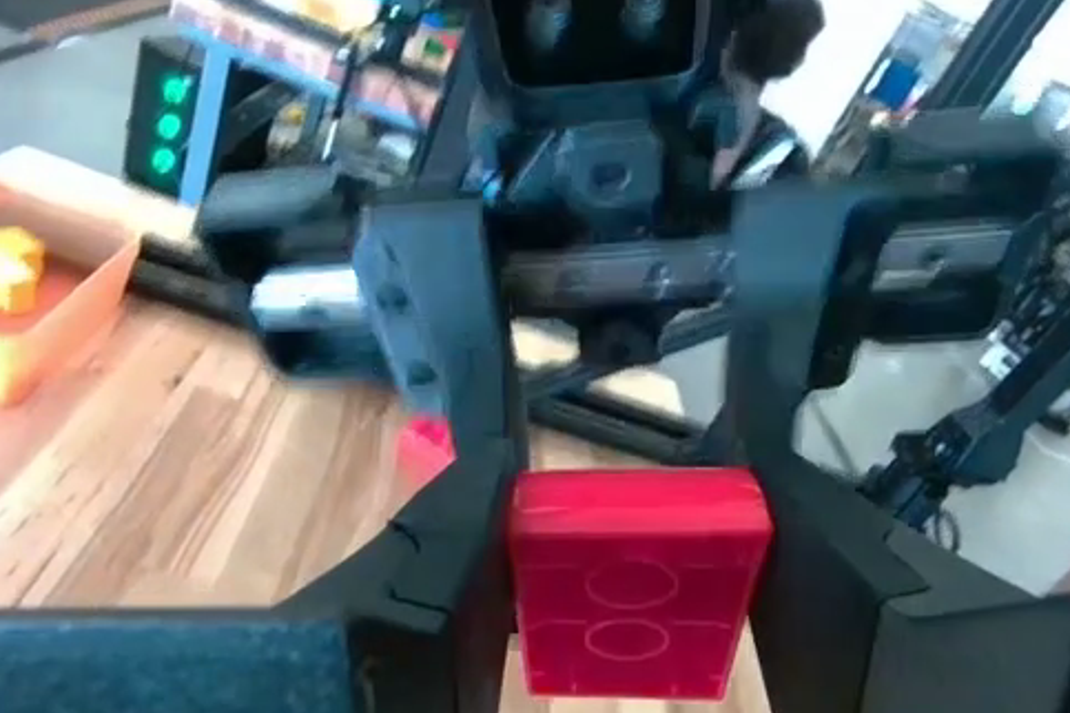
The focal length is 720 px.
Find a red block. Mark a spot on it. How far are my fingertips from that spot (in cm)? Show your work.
Where the fingertips would meet: at (625, 473), depth ≈ 11.0 cm
Red block: at (639, 543), depth ≈ 8.5 cm
Forward = object depth - fingertip depth = 8.5 - 11.0 = -2.5 cm
Right of the fingertips ≈ -0.1 cm
Down from the fingertips ≈ 0.4 cm
Total distance = sqrt(forward^2 + right^2 + down^2) = sqrt((-2.5)^2 + (-0.1)^2 + 0.4^2) = 2.5 cm
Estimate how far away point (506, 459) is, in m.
0.095
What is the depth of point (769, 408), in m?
0.172
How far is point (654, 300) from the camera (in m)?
0.166
